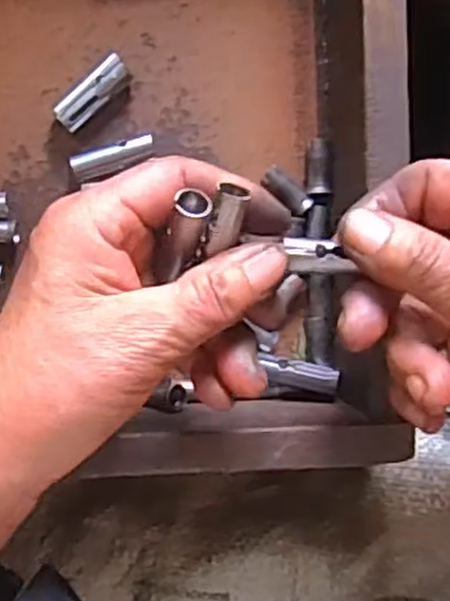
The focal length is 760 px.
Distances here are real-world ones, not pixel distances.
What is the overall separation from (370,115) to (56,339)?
0.15 meters

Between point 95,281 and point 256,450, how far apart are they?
0.10m

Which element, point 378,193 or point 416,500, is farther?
point 416,500

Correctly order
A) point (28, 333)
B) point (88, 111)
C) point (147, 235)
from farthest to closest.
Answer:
point (88, 111) > point (147, 235) > point (28, 333)

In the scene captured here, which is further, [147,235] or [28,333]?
[147,235]

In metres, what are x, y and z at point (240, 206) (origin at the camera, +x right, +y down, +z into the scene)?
(0.005, -0.031, 0.250)

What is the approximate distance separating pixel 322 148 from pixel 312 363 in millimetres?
95

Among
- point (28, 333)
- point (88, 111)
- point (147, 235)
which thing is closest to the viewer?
point (28, 333)

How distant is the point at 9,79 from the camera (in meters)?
0.33

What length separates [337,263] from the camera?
0.26 metres

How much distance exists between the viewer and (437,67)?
0.38 m

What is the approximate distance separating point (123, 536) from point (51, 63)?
0.710 ft

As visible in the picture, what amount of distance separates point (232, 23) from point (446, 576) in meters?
0.26

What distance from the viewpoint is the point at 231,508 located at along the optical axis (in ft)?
1.15

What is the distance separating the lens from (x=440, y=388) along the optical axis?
0.786ft

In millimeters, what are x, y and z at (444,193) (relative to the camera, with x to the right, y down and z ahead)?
(75, -37, 266)

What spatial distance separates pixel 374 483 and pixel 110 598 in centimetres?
13.1

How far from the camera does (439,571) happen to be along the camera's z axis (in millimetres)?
344

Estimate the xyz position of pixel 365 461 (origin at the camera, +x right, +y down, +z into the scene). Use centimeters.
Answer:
(5.3, 6.1, 30.0)

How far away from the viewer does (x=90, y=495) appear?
0.36 meters

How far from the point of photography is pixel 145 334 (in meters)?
0.23

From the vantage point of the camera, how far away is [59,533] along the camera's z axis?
35.0 cm

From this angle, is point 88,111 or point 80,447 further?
point 88,111
